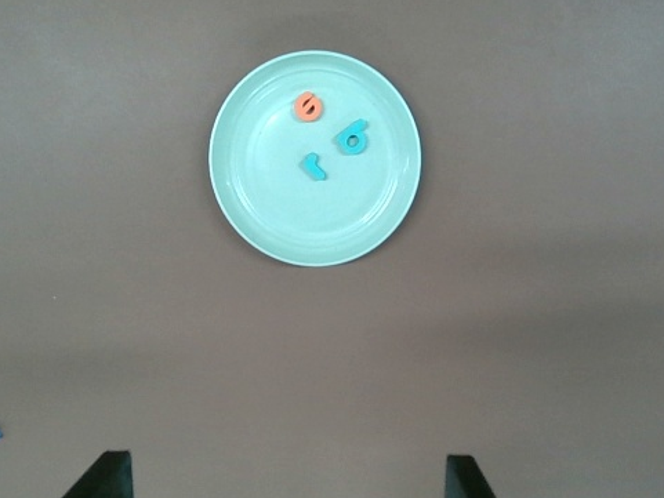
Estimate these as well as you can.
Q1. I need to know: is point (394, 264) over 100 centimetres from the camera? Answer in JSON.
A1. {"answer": false}

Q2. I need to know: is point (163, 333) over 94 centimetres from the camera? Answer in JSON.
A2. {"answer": false}

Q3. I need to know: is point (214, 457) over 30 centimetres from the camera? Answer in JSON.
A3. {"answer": true}

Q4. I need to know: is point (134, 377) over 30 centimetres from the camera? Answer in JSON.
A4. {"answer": true}

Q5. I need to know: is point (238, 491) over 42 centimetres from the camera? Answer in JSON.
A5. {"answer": true}

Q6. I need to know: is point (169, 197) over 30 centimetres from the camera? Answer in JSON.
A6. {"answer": true}

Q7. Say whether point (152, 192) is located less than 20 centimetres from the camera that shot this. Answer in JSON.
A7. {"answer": false}

